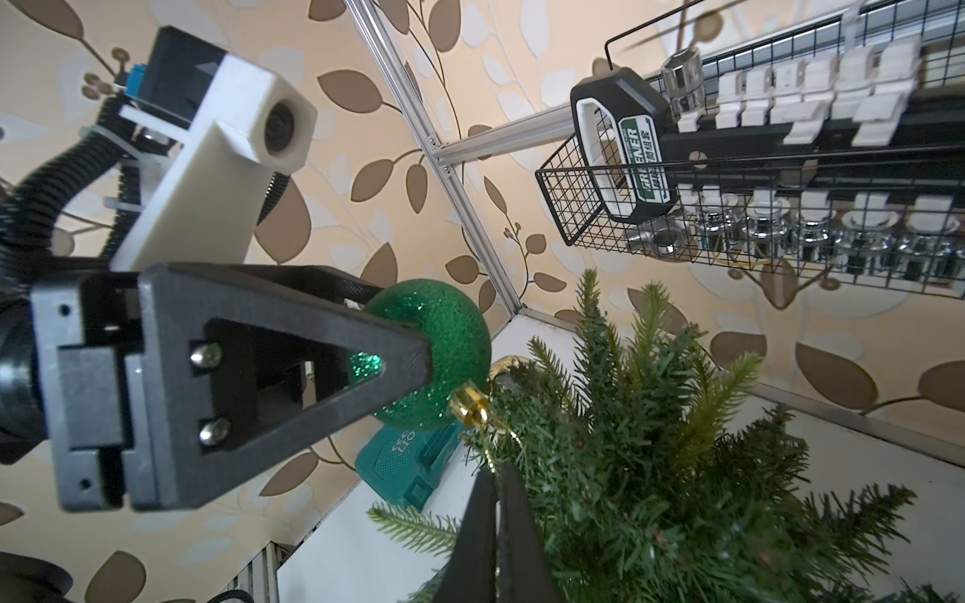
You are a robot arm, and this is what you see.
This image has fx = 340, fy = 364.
Measured along the approach axis, the fingertips are short of the green bauble at pixel (430, 306) by 0.05 meters.
The horizontal offset in the image from the tool tip to the green bauble at pixel (430, 306) is 0.02 meters to the left.
